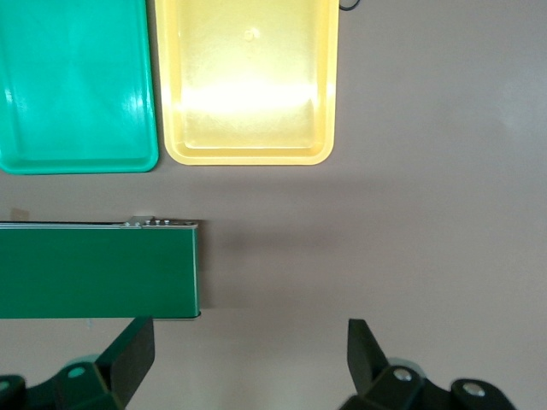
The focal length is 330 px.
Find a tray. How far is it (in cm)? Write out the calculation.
Position in the image: (248, 66)
Endpoints: (161, 82), (335, 82)
Size in the image = 335 - 161 = 174 px
Real size ≈ 26.6 cm
Distance from the camera = focal length * real size / size in the image = 330 * 26.6 / 174 = 50.4 cm
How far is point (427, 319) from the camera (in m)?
0.628
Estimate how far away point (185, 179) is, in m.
0.552
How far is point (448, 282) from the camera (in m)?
0.613
